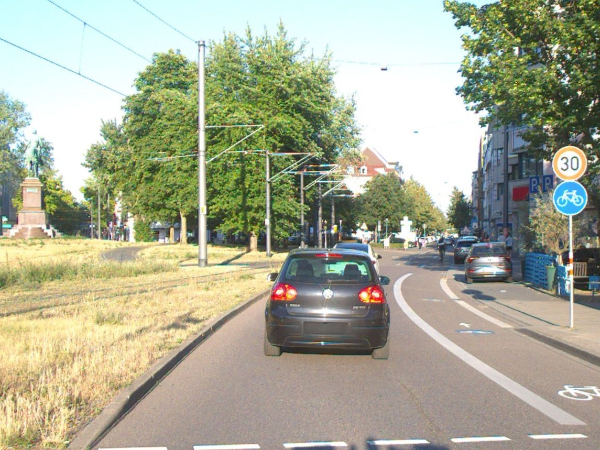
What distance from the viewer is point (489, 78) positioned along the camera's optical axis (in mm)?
28107

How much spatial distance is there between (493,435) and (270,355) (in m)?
4.43

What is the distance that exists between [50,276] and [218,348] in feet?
51.5

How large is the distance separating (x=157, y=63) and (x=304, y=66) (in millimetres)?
14737

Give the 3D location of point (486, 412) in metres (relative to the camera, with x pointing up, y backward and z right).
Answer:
(-1.73, -8.11, 1.81)

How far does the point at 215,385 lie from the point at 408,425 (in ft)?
8.79

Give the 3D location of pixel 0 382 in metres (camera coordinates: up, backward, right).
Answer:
(-1.48, -8.45, -2.96)

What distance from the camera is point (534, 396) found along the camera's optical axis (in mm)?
8967

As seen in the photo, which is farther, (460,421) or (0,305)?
(0,305)

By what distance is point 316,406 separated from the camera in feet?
27.2

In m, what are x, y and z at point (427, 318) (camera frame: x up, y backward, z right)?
(-1.96, -18.50, 2.82)

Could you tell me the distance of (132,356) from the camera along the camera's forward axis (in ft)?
33.8

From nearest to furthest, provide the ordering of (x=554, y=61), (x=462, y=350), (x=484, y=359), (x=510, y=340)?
(x=484, y=359) → (x=462, y=350) → (x=510, y=340) → (x=554, y=61)

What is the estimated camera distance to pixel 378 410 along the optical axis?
8099 millimetres

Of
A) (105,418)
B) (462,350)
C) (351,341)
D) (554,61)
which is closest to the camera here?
(105,418)

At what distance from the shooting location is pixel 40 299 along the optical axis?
73.2 ft

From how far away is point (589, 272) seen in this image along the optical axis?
25939 millimetres

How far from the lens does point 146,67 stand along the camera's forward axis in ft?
236

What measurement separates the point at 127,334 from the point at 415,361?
4234 millimetres

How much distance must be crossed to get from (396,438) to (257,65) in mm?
55573

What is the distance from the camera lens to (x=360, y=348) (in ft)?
35.0

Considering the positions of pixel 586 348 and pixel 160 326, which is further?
pixel 160 326

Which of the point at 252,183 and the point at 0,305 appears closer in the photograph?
the point at 0,305
